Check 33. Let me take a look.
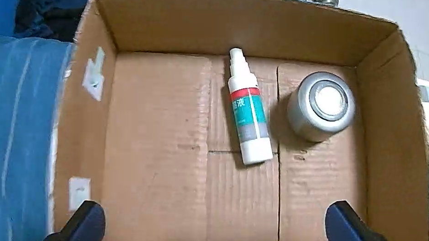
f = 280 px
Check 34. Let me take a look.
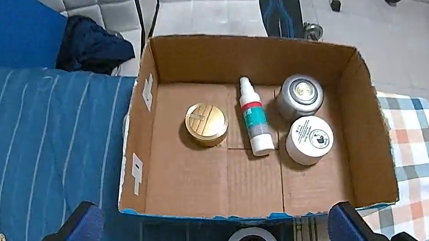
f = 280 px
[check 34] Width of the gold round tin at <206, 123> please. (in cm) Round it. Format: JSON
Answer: {"value_cm": 6}
